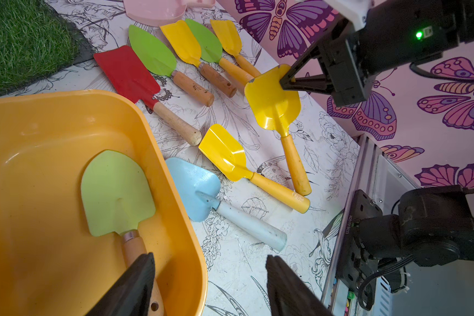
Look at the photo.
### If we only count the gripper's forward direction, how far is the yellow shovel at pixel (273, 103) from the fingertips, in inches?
8.5 inches

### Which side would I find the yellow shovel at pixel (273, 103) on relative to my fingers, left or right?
right

